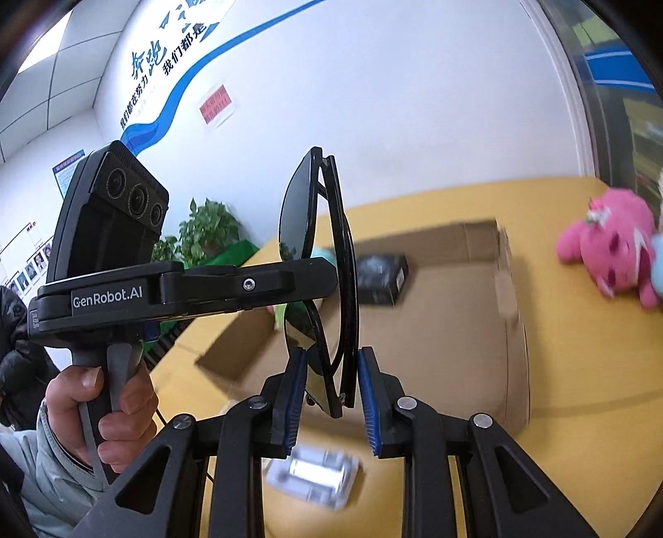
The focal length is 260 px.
The camera sees the spot at pixel (475, 121) at a depth of 0.603m.
The depth at the spot at pixel (458, 242) is 0.422m.
The depth of the spot at pixel (444, 392) is 0.259m.
From the viewpoint, the spot at pixel (214, 175) is farther than the spot at pixel (473, 364) by approximately 0.950m.
From where the picture was taken, the red notice near (216, 105) is about 0.921m away.
The spot at pixel (431, 332) has a depth from the camera of 0.342m.
The spot at pixel (376, 80) is at a depth of 0.645m.
